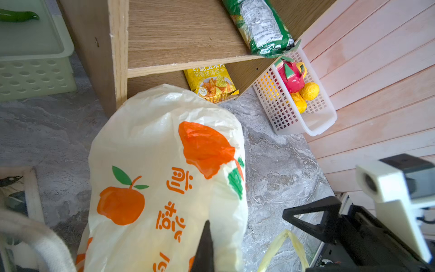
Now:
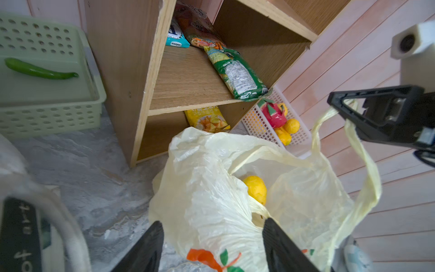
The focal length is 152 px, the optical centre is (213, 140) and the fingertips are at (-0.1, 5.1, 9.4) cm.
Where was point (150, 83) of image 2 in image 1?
[119, 18]
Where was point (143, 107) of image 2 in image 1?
[117, 63]
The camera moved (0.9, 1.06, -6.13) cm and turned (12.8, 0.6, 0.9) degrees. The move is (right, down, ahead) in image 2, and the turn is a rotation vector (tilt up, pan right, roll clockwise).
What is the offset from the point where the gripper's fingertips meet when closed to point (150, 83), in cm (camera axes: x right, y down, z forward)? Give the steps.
In image 1: (119, 18)
Lens distortion: small
Without the rotation = (119, 18) rotated by (-12.8, -0.6, -0.9) degrees = (128, 67)
Shift in x = 128 - 150 = -22 px
Pixels from centre = 128 - 213 = -85 px
Depth = (focal length * move right - pixels from centre * move ahead) / shift = (152 * 0.9 - (-85) * (-6.13)) / (-22) = (136.8 - 521.05) / (-22) = -384.25 / (-22) = 17.5 cm
Right of the camera ~ -7.2 cm
Down from the camera ~ -6.1 cm
From the fingertips = (right, down, depth) - fingertips = (-7.2, -6.1, 17.5) - (-0.1, 5.1, 9.4) = (-7.1, -11.2, 8.1) cm
Between the fingers? no
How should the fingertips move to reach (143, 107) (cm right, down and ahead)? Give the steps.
In image 1: (117, 63)
Lens distortion: small
Without the rotation = (117, 63) rotated by (-12.8, -0.6, -0.9) degrees = (122, 103)
Shift in x = 122 - 143 = -21 px
Pixels from centre = 122 - 213 = -91 px
Depth = (focal length * move right - pixels from centre * move ahead) / shift = (152 * 0.9 - (-91) * (-6.13)) / (-21) = (136.8 - 557.83) / (-21) = -421.03 / (-21) = 20.0 cm
Right of the camera ~ -9.1 cm
Down from the camera ~ -4.0 cm
From the fingertips = (right, down, depth) - fingertips = (-9.1, -4.0, 20.0) - (-0.1, 5.1, 9.4) = (-9.0, -9.1, 10.6) cm
Between the fingers? no
